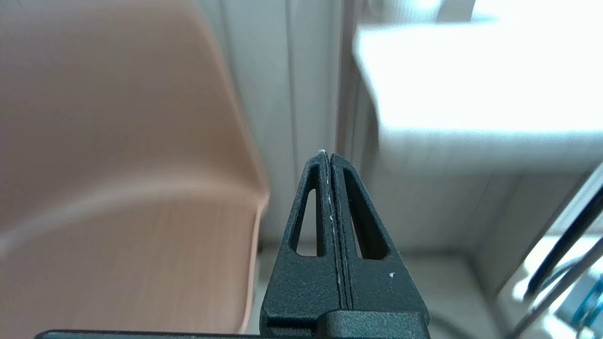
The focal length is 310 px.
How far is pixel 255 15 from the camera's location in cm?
54.6

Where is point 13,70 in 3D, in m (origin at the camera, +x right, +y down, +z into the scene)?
(-0.439, -0.159, 0.459)

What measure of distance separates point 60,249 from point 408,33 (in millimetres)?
696

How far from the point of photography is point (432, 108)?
0.30 metres

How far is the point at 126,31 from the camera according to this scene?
1.496 feet

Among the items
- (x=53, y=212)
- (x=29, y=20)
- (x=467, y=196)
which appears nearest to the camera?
(x=29, y=20)

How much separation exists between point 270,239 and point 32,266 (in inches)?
25.04

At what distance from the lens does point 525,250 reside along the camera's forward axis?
81.9cm

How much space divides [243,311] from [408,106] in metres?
0.37

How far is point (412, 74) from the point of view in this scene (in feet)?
1.08

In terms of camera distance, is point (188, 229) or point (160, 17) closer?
point (160, 17)

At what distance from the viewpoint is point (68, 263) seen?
53.7cm

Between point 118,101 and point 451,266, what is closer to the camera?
point 118,101

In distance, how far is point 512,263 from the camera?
891mm

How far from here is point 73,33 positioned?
1.469 ft

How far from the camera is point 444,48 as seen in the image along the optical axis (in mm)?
365

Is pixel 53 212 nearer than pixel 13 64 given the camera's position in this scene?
No

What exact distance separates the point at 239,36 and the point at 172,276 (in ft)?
1.46

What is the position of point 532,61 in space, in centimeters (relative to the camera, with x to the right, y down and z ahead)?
(25.2, -12.4, 32.7)

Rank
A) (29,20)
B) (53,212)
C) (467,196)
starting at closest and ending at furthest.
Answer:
(29,20), (53,212), (467,196)

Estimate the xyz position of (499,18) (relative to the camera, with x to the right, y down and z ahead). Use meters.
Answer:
(0.286, -0.227, 0.434)

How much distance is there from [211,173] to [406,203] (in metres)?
0.55

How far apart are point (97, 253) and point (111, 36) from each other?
375mm
